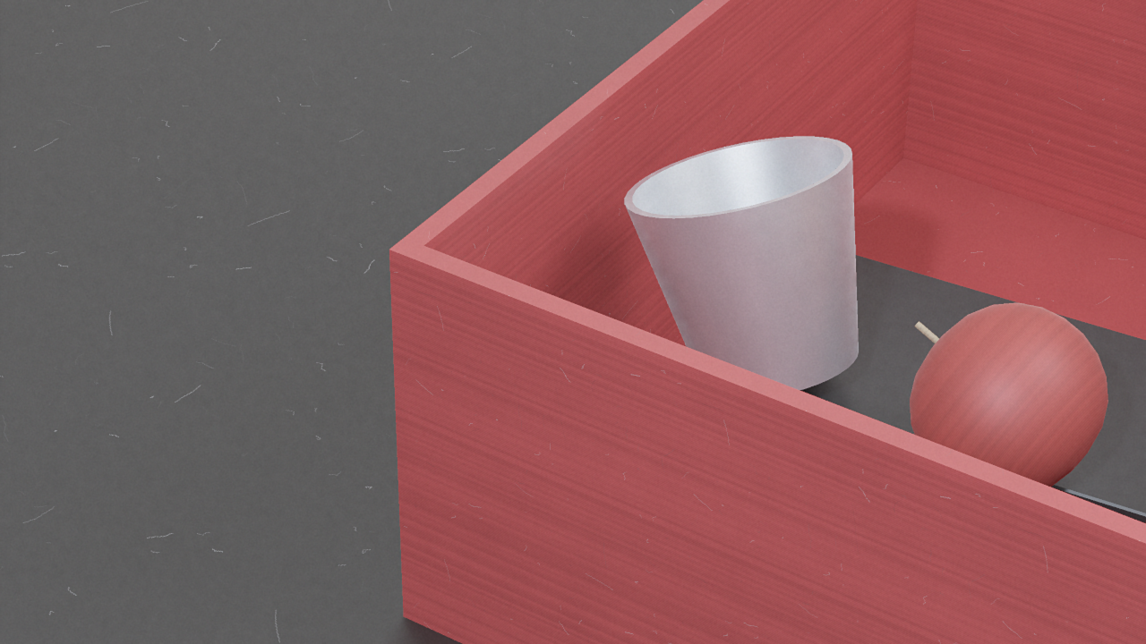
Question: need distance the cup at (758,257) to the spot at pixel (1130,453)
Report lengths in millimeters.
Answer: 164

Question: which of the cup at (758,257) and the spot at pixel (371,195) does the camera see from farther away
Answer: spot at pixel (371,195)

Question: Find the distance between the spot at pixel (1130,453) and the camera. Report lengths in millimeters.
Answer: 1045

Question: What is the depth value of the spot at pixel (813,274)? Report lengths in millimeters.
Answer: 1011

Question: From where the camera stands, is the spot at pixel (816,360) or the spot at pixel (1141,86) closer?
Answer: spot at pixel (816,360)

